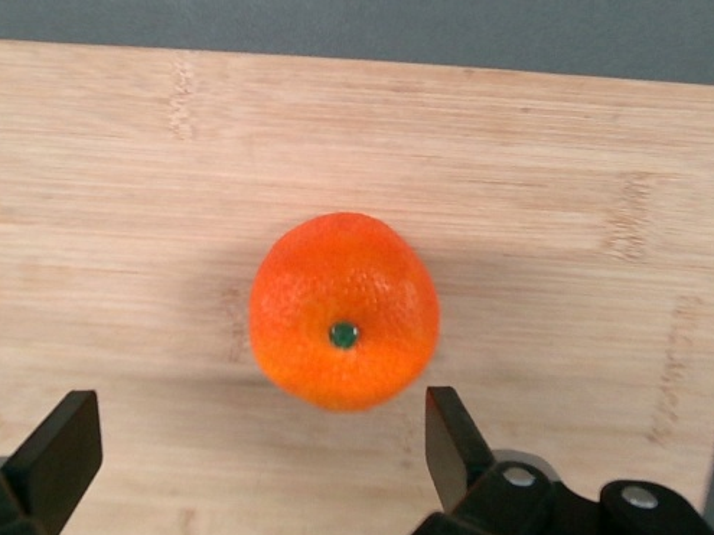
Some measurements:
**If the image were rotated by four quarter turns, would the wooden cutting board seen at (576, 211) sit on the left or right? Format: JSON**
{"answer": "right"}

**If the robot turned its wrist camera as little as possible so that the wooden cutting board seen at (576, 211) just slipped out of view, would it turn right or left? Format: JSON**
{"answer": "left"}

